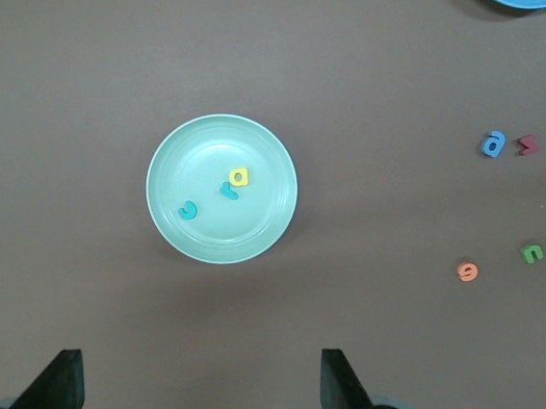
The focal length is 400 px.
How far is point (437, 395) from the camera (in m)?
0.601
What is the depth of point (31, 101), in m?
0.531
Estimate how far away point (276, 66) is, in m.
0.527
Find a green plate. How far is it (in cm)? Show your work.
Position in the image: (229, 231)
Edges: (147, 188), (296, 188)
Size in the image = 296 - 147 = 149 px
Real size ≈ 19.6 cm
Depth = focal length × real size / size in the image = 400 × 19.6 / 149 = 52.6 cm
